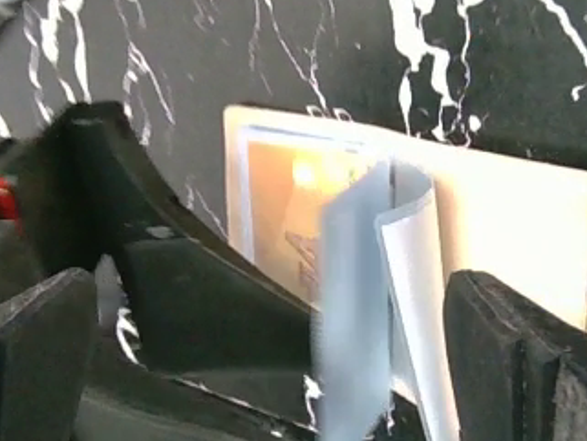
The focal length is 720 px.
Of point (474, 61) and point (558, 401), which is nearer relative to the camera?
point (558, 401)

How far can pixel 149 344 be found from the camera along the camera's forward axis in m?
0.25

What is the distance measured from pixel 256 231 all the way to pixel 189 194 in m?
0.06

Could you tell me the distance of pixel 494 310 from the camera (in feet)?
0.38

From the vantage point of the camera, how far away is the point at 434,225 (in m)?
0.22

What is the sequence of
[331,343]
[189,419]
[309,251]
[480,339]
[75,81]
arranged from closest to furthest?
1. [480,339]
2. [189,419]
3. [331,343]
4. [309,251]
5. [75,81]

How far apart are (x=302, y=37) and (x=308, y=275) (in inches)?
3.61

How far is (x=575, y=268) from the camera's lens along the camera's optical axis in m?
0.21

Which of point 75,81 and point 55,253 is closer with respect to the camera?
point 55,253

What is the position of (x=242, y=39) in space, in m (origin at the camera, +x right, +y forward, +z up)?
(-0.020, 0.288, 0.073)

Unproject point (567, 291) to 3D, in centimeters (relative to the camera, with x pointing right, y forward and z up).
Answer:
(8.3, 21.7, -2.2)

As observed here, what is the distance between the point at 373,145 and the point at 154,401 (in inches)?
4.73

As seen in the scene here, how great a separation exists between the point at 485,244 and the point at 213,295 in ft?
0.30

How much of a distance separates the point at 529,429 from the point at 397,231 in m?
0.11

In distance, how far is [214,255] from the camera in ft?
0.77

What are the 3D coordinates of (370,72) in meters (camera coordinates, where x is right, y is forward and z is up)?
(0.027, 0.252, 0.052)

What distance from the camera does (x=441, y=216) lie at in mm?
240

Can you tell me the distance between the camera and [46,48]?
15.01 inches

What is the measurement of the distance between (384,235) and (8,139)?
0.366ft

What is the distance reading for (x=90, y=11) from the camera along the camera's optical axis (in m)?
0.35

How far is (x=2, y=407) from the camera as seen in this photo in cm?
10.0

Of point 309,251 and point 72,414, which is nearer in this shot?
point 72,414

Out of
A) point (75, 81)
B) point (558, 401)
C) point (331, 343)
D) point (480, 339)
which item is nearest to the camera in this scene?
point (558, 401)
